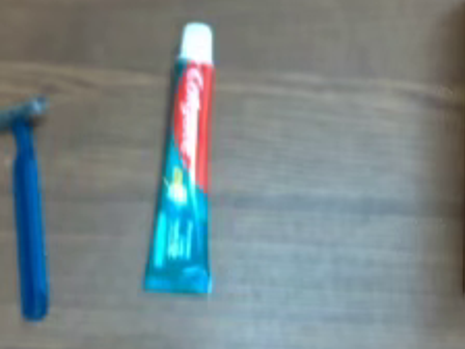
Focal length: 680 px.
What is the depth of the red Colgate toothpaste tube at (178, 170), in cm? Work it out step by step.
Physical size: about 12.8 cm
Endpoints: (177, 291), (179, 52)
Apparent size = sqrt((179 - 177)^2 + (291 - 52)^2) = 239 px
Distance from the camera = focal length * physical size / apparent size = 680 * 12.8 / 239 = 36.4 cm
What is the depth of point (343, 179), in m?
0.38
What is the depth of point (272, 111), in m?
0.38
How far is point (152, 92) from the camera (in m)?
0.38
